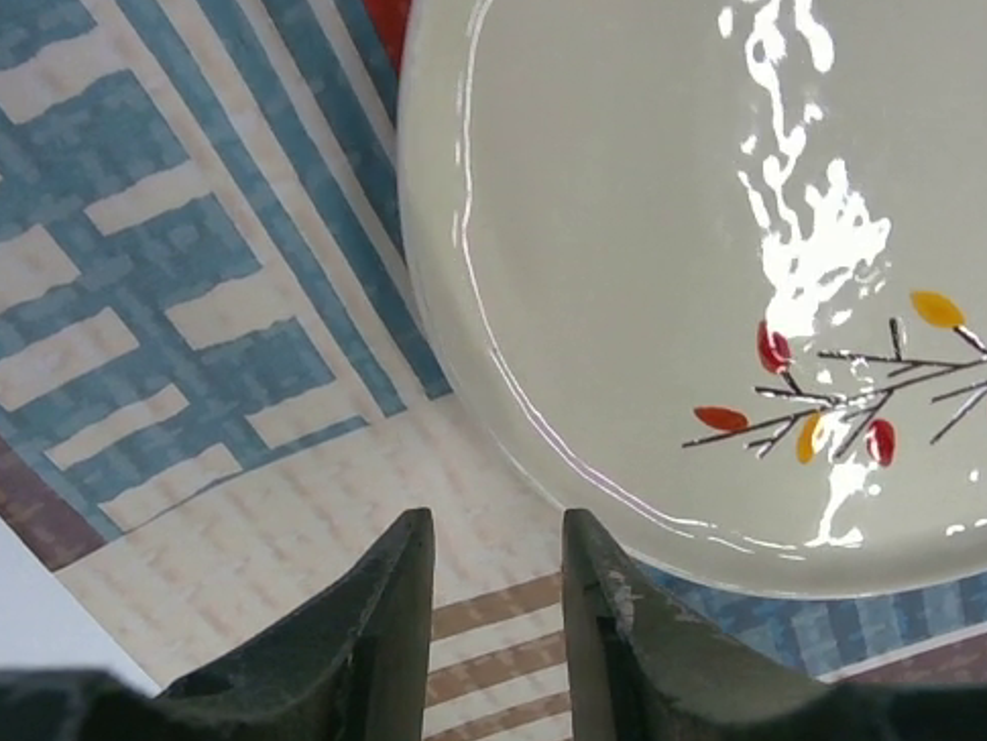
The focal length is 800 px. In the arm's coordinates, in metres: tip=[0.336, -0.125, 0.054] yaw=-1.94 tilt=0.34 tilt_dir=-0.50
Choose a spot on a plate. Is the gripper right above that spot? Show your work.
Plate: at (772, 212)
Spot straight below the gripper: (488, 432)
Offset right in the picture ≈ 0.055 m
Offset up in the picture ≈ 0.049 m
Picture right, in the arm's axes = (cos(yaw), sin(yaw)) = (cos(-1.94), sin(-1.94)) = (-0.361, -0.933)
Picture up, in the arm's axes = (-sin(yaw), cos(yaw)) = (0.933, -0.361)
Move = offset right * picture right + offset up * picture up = 0.055 * (-0.361, -0.933) + 0.049 * (0.933, -0.361) = (0.026, -0.069) m
New position = tip + move = (0.336, -0.125) + (0.026, -0.069) = (0.362, -0.194) m
Distance to move = sqrt(0.026^2 + (-0.069)^2) = 0.074 m
Lined up (within 0.02 m)? 0.074 >= 0.02, so no
